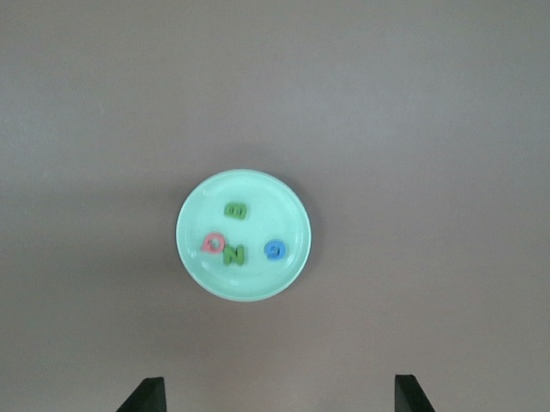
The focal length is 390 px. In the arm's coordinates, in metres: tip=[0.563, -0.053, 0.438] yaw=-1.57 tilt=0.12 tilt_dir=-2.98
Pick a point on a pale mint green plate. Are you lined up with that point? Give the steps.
Pale mint green plate: at (275, 210)
Spot straight below the gripper: (289, 215)
Gap right in the image ≈ -0.023 m
Gap up in the image ≈ 0.007 m
Image right, in the arm's axes = (cos(yaw), sin(yaw)) = (cos(-1.57), sin(-1.57)) = (0.001, -1.000)
Image up, in the arm's axes = (-sin(yaw), cos(yaw)) = (1.000, 0.001)
Move = gap right × image right + gap up × image up = -0.023 × (0.001, -1.000) + 0.007 × (1.000, 0.001) = (0.007, 0.023) m
Goal = tip + move = (0.563, -0.053) + (0.007, 0.023) = (0.570, -0.030) m
Length of the move = √(0.007² + 0.023²) = 0.024 m
Lined up (within 0.02 m)? 0.024 ≥ 0.02, so no
